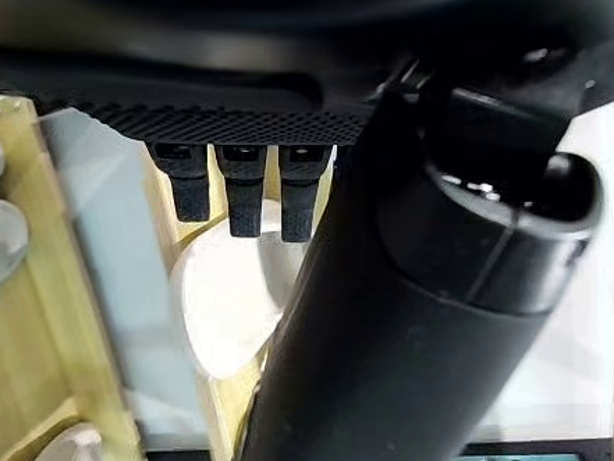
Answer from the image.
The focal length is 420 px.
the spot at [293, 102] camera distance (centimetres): 6.2
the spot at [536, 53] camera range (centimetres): 5.3
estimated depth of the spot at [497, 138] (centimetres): 5.2
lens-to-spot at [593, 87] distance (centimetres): 5.4
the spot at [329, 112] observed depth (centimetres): 6.9
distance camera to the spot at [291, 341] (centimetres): 7.3
